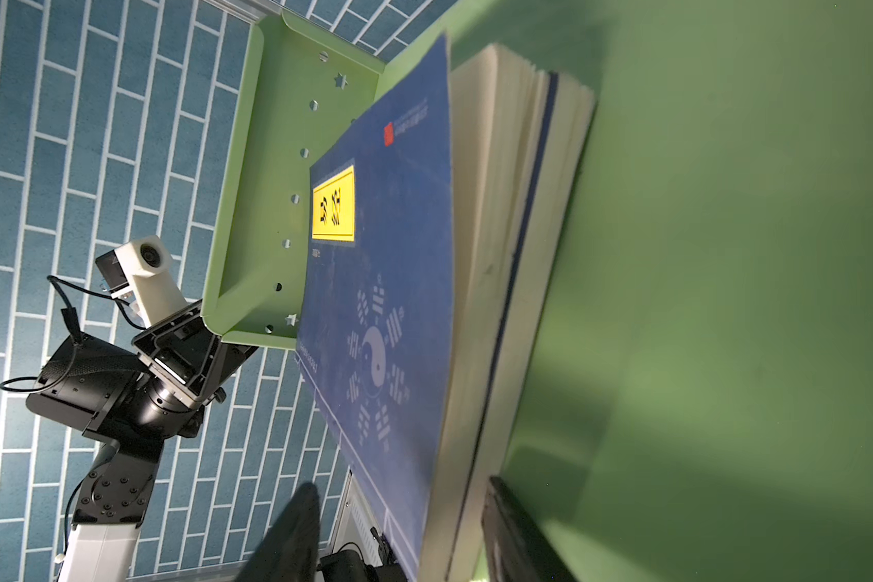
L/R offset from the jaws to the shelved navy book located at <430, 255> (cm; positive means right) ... 1
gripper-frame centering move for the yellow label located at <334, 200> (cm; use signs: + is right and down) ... -3, -5
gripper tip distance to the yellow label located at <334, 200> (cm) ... 14
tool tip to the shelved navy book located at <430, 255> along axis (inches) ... 1
